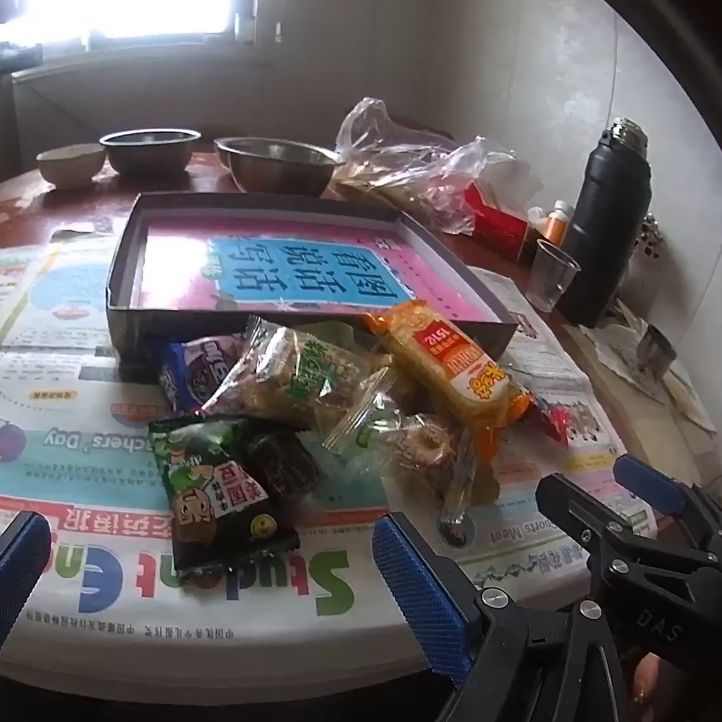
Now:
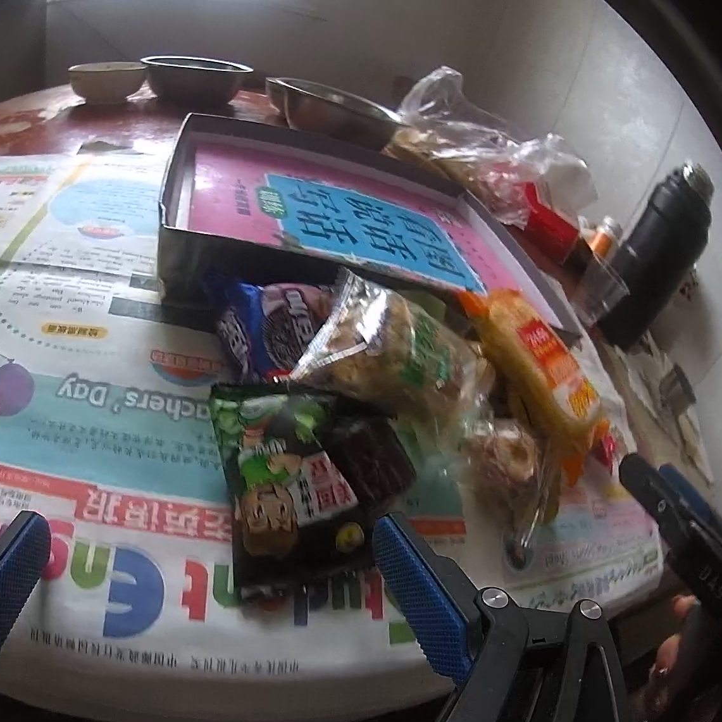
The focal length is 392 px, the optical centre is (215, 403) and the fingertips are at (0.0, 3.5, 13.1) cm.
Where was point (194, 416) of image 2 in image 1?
[145, 449]
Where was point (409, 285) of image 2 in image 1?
[322, 317]
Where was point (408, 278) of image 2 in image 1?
[329, 310]
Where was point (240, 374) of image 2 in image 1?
[172, 413]
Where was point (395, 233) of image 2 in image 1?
[327, 271]
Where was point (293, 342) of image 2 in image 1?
[211, 382]
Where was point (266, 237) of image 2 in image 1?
[203, 299]
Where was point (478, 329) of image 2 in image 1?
[383, 343]
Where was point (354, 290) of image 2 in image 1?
[258, 333]
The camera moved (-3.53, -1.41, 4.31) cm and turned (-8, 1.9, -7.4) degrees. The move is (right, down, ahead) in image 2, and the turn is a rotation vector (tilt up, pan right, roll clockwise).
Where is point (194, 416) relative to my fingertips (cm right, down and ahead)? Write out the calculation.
In image 1: (145, 449)
Lens distortion: small
With the camera's turn undone = (145, 449) rotated by (8, -1.9, 7.4) degrees = (130, 384)
Shift in x = 130 − 194 = -64 px
Pixels from centre = 130 − 215 = -85 px
Depth = (focal length × move right − pixels from centre × move ahead) ÷ shift = (392 × (-3.53) − (-85) × 4.31) ÷ (-64) = (-1383.76 − (-366.35)) ÷ (-64) = -1017.41 ÷ (-64) = 15.9 cm
Right of the camera = (x − centre x) × depth ÷ focal length = (194 − 215) × 15.9 ÷ 392 = -0.9 cm
Down from the camera = (y − centre y) × depth ÷ focal length = (416 − 403) × 15.9 ÷ 392 = 0.5 cm
From the fingertips = (right, down, depth) − fingertips = (-0.9, 0.5, 15.9) − (0.0, 3.5, 13.1) = (-0.9, -3.0, 2.8) cm
Is that point where the fingertips would close? no
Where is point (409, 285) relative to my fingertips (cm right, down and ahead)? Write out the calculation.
In image 1: (322, 317)
Lens distortion: too large to triangulate
Depth ≈ 16.7 cm
Right of the camera ≈ 9.4 cm
Down from the camera ≈ -5.7 cm
From the fingertips = (right, down, depth) − fingertips = (9.4, -5.7, 16.7) − (0.0, 3.5, 13.1) = (9.4, -9.2, 3.6) cm
Is that point where the fingertips would close? no
